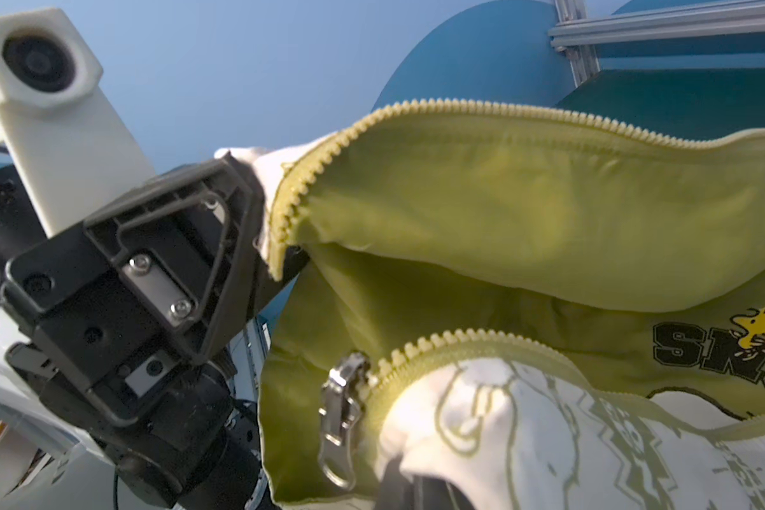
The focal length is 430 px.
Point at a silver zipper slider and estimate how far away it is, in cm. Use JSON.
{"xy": [338, 428], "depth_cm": 9.7}
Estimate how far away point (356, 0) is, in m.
0.630
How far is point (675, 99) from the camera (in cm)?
59.6
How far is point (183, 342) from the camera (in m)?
0.162
